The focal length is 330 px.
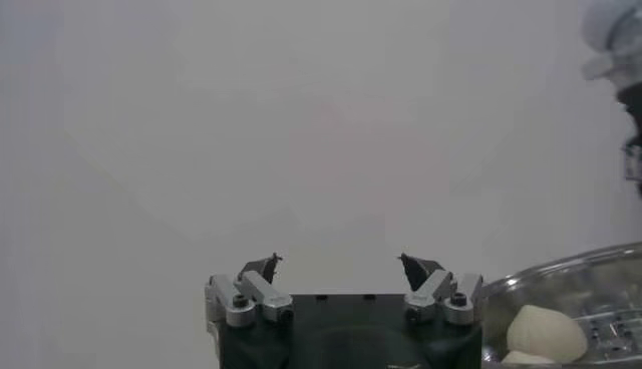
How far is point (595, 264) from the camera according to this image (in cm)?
41.6

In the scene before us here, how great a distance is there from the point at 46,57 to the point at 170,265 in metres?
0.42

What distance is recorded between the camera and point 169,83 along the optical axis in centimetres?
59.9

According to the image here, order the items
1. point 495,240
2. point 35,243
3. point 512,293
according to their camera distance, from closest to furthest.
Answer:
1. point 512,293
2. point 35,243
3. point 495,240

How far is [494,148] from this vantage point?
69.9 cm

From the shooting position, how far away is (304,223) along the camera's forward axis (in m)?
0.61

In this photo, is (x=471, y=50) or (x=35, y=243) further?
(x=471, y=50)

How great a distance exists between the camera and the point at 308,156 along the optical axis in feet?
2.06

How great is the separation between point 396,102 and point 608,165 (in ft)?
1.67

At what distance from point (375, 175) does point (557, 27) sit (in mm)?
565

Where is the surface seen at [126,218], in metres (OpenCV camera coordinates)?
(-0.339, 0.056, 0.568)

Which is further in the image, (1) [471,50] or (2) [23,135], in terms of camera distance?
(1) [471,50]

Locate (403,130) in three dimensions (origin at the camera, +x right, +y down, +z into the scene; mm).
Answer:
(164, -111, 666)

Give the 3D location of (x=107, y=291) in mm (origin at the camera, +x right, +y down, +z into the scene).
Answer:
(-362, 177, 550)

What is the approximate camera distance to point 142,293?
1.831ft

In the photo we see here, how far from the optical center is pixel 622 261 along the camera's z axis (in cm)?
39.9

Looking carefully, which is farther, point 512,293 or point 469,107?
point 469,107

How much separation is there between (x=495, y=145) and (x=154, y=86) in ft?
2.25

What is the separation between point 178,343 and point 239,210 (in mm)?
246

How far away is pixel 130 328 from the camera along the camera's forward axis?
1.799ft

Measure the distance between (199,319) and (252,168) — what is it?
277mm

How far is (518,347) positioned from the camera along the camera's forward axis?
1.209 ft

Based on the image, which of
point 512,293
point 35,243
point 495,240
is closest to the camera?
point 512,293
